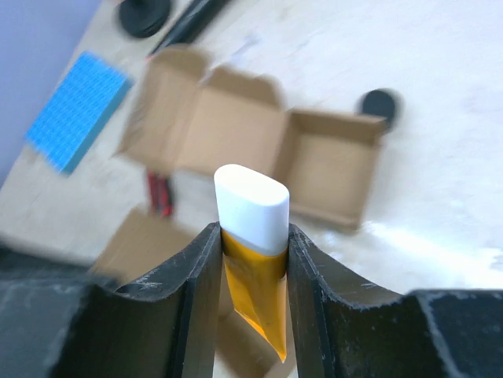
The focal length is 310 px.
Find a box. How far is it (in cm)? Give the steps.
Pixel: (196, 122)
Opposite edges: (139, 97), (370, 181)
Size in the image = sqrt((370 - 139)^2 + (181 - 97)^2) = 246 px
Real size: about 27.2 cm
Depth = focal length * real size / size in the image = 310 * 27.2 / 246 = 34.3 cm
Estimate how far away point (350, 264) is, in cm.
34.8
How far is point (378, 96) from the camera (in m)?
0.346
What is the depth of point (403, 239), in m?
0.337
